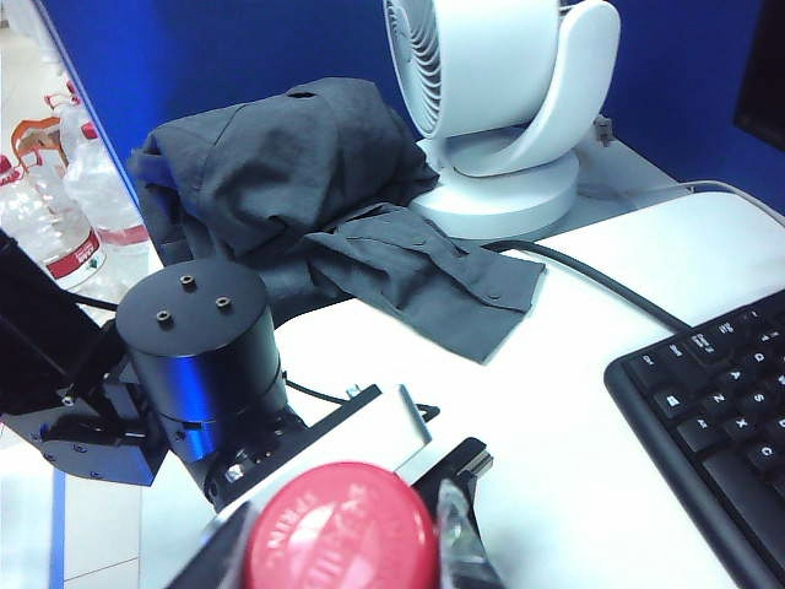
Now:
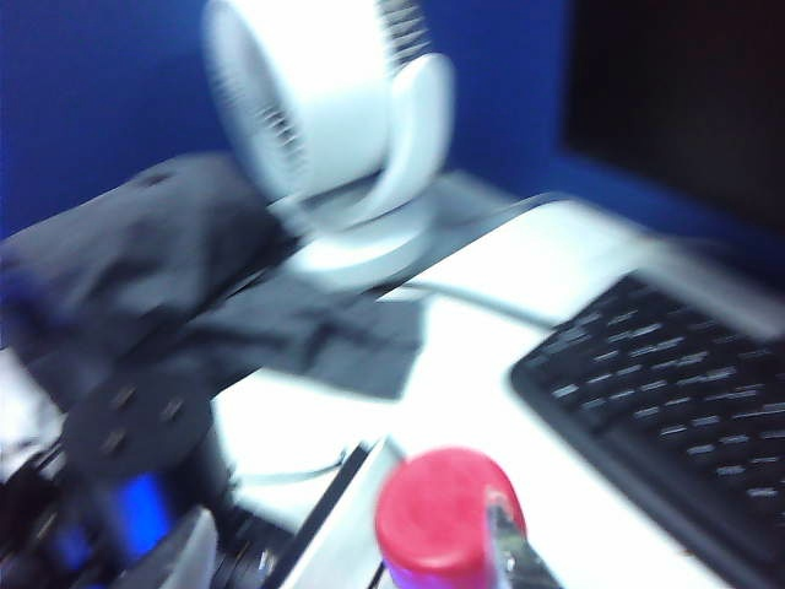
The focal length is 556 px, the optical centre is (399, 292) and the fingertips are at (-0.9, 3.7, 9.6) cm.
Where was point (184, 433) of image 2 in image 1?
[227, 327]
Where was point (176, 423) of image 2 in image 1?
[223, 317]
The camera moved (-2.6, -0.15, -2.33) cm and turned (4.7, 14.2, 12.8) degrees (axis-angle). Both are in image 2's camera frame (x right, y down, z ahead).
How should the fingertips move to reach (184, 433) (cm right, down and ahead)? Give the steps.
Same point in image 1: (227, 327)
Lens distortion: small
Without the rotation = (227, 327) rotated by (-4.7, -14.2, -12.8) degrees = (77, 439)
Disparity in x = 77 − 184 = -107 px
Pixels from centre = 77 − 399 = -322 px
Depth = (focal length × move right − pixels from centre × move ahead) / disparity = (556 × (-2.6) − (-322) × (-2.33)) / (-107) = (-1445.6 − 750.26) / (-107) = -2195.86 / (-107) = 20.5 cm
Right of the camera = (x − centre x) × depth / focal length = (184 − 399) × 20.5 / 556 = -7.9 cm
Down from the camera = (y − centre y) × depth / focal length = (433 − 292) × 20.5 / 556 = 5.2 cm
From the fingertips = (right, down, depth) − fingertips = (-7.9, 5.2, 20.5) − (-0.9, 3.7, 9.6) = (-7.0, 1.5, 10.9) cm
Would the fingertips close on that exact spot? no
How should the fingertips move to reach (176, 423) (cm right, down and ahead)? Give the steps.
Same point in image 1: (223, 317)
Lens distortion: small
Without the rotation = (223, 317) rotated by (-4.7, -14.2, -12.8) degrees = (70, 429)
Disparity in x = 70 − 176 = -106 px
Pixels from centre = 70 − 399 = -329 px
Depth = (focal length × move right − pixels from centre × move ahead) / disparity = (556 × (-2.6) − (-329) × (-2.33)) / (-106) = (-1445.6 − 766.57) / (-106) = -2212.17 / (-106) = 20.9 cm
Right of the camera = (x − centre x) × depth / focal length = (176 − 399) × 20.9 / 556 = -8.4 cm
Down from the camera = (y − centre y) × depth / focal length = (423 − 292) × 20.9 / 556 = 4.9 cm
From the fingertips = (right, down, depth) − fingertips = (-8.4, 4.9, 20.9) − (-0.9, 3.7, 9.6) = (-7.5, 1.2, 11.3) cm
Would the fingertips close on that exact spot? no
